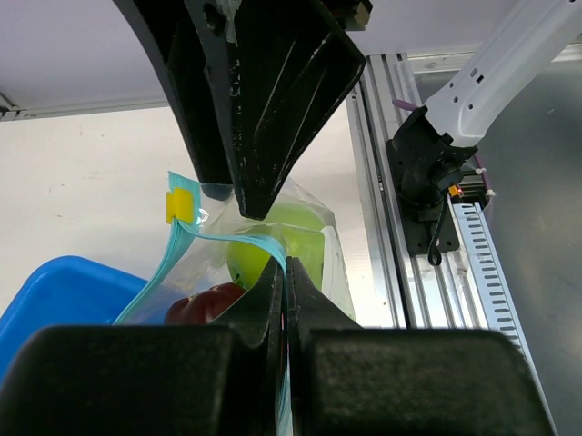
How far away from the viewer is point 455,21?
63.6 cm

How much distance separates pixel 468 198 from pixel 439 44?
0.338 metres

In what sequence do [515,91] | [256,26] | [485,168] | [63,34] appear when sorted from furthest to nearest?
[63,34]
[485,168]
[515,91]
[256,26]

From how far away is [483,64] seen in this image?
13.81 inches

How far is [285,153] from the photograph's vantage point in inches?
5.85

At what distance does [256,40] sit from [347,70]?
1.61 inches

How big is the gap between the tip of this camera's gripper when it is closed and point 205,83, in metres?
0.087

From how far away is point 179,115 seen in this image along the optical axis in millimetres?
152

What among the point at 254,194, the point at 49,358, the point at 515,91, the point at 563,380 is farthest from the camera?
the point at 563,380

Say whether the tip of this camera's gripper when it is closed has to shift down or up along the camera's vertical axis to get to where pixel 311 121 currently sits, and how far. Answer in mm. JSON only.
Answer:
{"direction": "up", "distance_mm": 61}

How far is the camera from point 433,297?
1.533 feet

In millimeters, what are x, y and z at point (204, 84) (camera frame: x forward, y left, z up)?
(152, 38, 59)

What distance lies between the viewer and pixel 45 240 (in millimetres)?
544

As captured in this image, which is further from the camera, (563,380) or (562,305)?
(562,305)

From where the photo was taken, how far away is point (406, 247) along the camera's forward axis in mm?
502

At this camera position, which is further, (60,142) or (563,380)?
(60,142)

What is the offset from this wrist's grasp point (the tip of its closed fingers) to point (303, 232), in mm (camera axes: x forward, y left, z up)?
(42, -8, 13)

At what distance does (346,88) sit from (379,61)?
61.5 centimetres

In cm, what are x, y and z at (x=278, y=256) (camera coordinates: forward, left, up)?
(13.2, 0.5, -1.3)

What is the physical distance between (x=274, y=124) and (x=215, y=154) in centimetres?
4.2

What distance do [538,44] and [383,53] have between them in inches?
16.15

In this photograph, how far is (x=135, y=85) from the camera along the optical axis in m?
0.707

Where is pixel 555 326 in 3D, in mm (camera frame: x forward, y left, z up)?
(439, -329, -132)

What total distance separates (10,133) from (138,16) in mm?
707

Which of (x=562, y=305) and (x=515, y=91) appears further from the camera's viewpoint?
(x=562, y=305)

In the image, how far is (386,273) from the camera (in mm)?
495

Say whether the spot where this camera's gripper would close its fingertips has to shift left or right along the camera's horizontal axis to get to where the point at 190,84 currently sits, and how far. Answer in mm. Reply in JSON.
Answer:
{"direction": "left", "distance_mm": 41}
